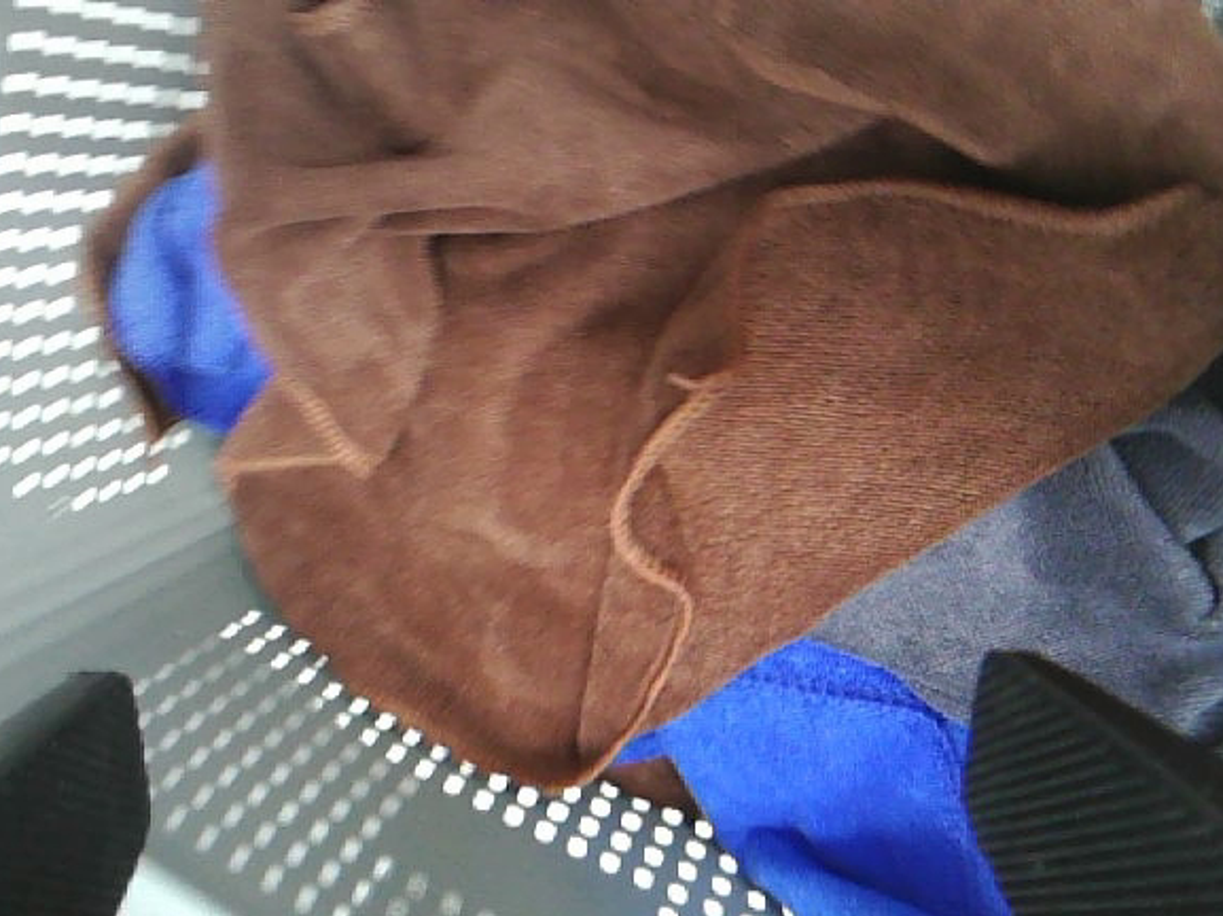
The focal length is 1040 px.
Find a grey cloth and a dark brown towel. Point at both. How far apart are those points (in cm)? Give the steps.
Grey cloth: pixel (1062, 573), depth ≈ 25.3 cm
Dark brown towel: pixel (575, 382), depth ≈ 27.9 cm
Difference across the image ≈ 12.6 cm
Depth difference = 27.9 - 25.3 = 2.6 cm
Distance = sqrt(difference across the image^2 + depth difference^2) = sqrt(12.6^2 + 2.6^2) = 12.9 cm
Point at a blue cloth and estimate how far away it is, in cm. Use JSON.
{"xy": [829, 785], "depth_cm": 28.3}
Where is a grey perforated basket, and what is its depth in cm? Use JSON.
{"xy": [405, 849], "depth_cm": 28.3}
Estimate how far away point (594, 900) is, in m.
0.282
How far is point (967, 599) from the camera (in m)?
0.264
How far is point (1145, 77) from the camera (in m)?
0.210
